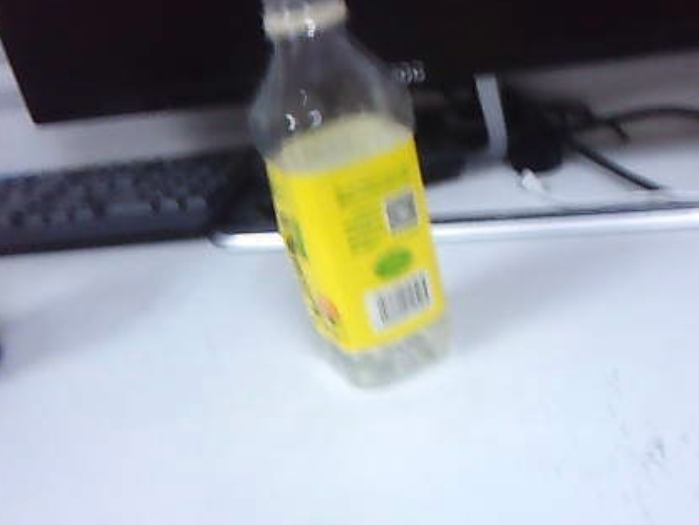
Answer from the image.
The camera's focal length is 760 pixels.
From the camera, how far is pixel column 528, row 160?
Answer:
about 532 millimetres
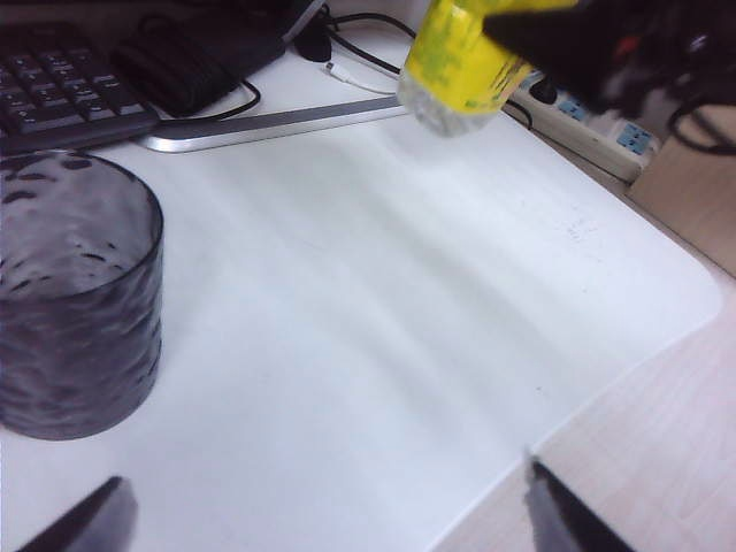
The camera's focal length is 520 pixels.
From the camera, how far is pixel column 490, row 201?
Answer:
about 439 millimetres
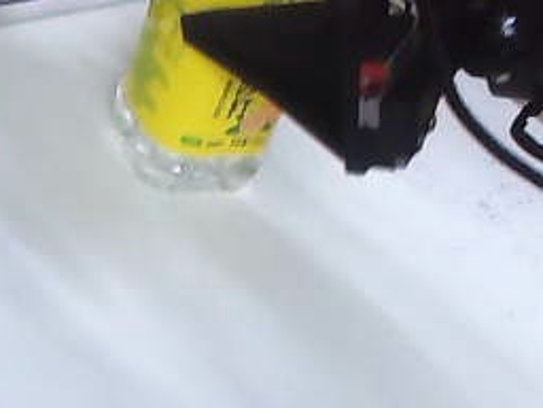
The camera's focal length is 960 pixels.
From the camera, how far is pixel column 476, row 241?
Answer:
about 444 millimetres
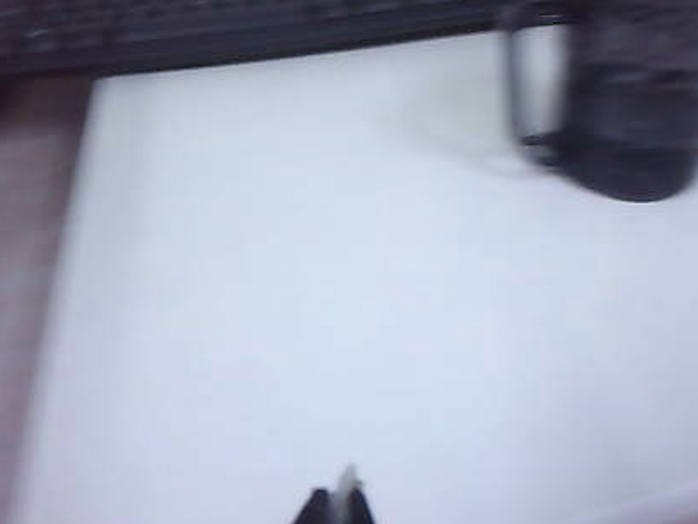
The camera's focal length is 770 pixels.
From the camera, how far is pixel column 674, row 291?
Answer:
about 299 millimetres
